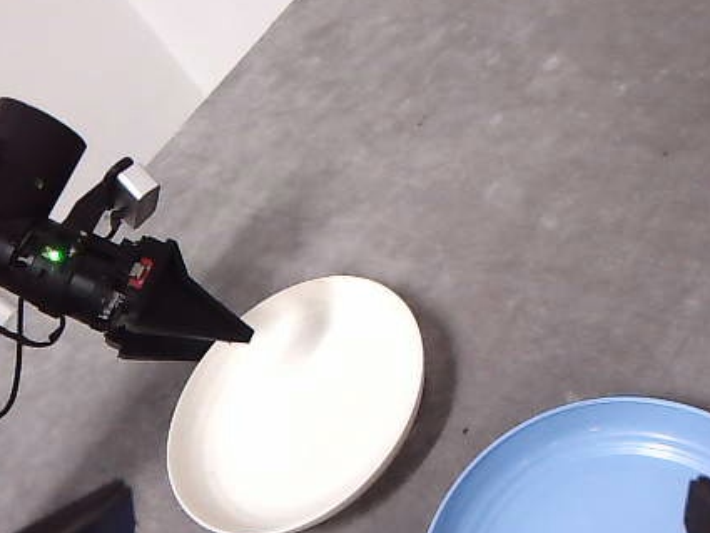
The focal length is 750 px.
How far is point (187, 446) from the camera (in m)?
0.54
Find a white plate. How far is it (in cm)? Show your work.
Pixel: (293, 416)
Edge pixels: (191, 515), (403, 302)
Size in pixels = sqrt((403 - 191)**2 + (515 - 302)**2) = 301 px
Actual size ~ 19.7 cm
Depth = focal length * actual size / size in pixels = 750 * 19.7 / 301 = 49.1 cm
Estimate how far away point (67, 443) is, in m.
0.63
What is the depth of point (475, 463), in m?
0.42
